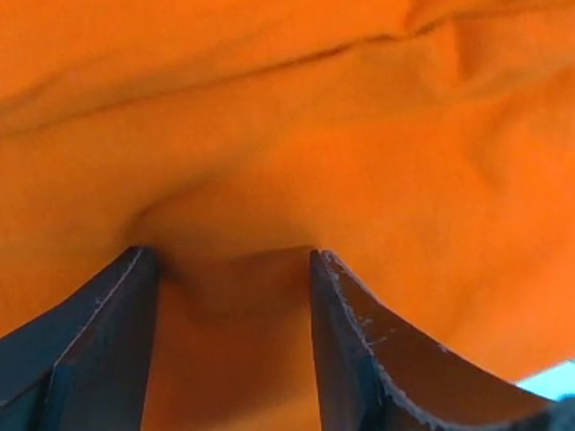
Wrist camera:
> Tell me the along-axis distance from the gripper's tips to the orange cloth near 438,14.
1.5 in
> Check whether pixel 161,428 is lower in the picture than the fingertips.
Yes
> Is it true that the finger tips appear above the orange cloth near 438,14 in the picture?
No
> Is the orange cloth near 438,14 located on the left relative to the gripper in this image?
No
